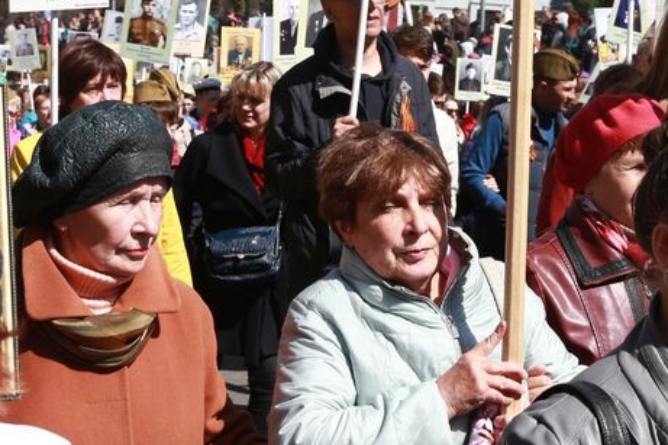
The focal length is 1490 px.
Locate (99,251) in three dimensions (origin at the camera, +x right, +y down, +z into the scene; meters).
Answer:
(-0.47, 0.06, 2.98)

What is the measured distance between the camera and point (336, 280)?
3.11 m

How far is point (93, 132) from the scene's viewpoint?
298cm

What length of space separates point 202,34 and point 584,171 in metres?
10.5

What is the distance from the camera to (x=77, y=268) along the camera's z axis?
2.98m

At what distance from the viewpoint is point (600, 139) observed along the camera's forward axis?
3.71 m

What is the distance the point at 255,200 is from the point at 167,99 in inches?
115

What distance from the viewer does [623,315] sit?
350cm

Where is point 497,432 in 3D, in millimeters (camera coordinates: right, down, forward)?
(327, 420, 2951)

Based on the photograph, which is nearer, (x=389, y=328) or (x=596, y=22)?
(x=389, y=328)

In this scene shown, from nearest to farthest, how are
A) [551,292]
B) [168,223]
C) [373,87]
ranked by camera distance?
1. [551,292]
2. [168,223]
3. [373,87]

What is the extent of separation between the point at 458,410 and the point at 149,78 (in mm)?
7517

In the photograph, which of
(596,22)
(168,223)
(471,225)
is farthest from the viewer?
(596,22)

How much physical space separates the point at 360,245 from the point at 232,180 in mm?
3693

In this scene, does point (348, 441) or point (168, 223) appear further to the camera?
point (168, 223)

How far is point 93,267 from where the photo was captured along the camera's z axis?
2.99 m

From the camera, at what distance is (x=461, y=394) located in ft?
9.29

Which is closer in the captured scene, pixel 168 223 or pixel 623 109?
pixel 623 109

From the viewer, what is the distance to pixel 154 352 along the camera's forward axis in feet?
9.92

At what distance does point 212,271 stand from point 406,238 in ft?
11.8

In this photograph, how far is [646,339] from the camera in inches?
87.7

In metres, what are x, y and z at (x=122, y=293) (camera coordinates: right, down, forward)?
(-0.43, 0.14, 3.03)

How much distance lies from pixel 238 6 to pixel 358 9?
3088 centimetres
